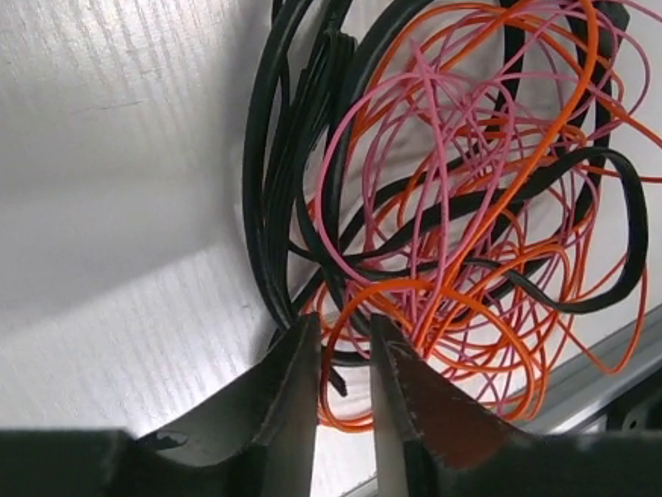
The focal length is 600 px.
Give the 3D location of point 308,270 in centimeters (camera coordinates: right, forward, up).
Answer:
(-0.7, 19.2, -0.7)

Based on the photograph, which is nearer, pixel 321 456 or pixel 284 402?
pixel 284 402

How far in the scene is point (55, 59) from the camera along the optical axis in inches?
5.44

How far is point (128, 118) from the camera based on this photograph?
0.151m

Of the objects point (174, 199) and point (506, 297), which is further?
point (506, 297)

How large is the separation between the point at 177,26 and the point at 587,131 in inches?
6.12

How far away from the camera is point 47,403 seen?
0.166 m

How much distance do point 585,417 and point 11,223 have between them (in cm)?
29.6

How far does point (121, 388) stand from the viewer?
0.175 metres

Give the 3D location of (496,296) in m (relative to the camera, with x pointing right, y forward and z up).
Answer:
(0.062, 0.223, -0.018)

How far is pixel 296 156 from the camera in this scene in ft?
0.519

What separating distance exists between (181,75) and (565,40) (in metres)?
0.131

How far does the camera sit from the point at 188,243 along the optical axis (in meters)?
0.170

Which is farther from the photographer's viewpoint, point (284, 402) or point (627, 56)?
point (627, 56)

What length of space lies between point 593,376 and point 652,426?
0.228 feet

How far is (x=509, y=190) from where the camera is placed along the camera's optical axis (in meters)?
0.168

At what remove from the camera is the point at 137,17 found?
0.470 ft
